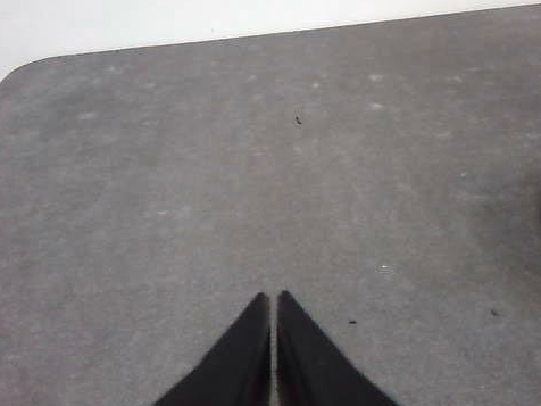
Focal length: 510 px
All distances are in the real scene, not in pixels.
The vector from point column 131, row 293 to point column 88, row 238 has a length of 2.7 inches.
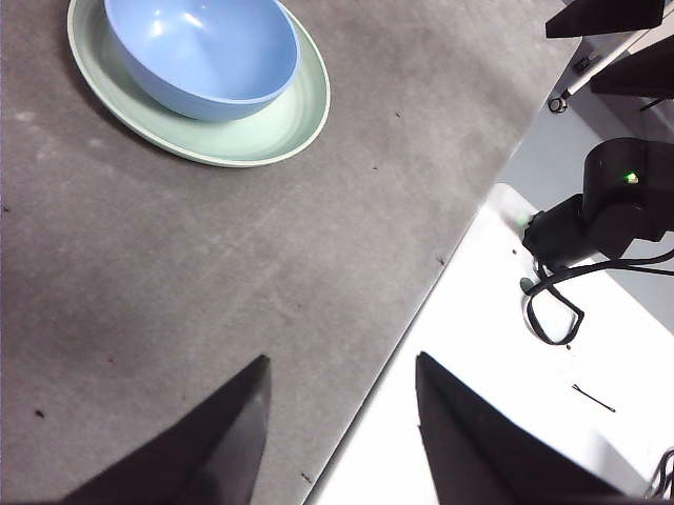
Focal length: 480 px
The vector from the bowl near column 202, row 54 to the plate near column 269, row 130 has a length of 3.2 inches.
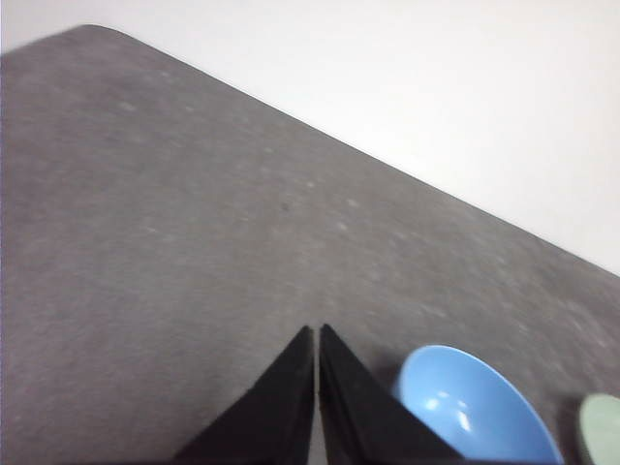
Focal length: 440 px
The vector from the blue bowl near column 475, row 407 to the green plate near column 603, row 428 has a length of 7.9 inches.
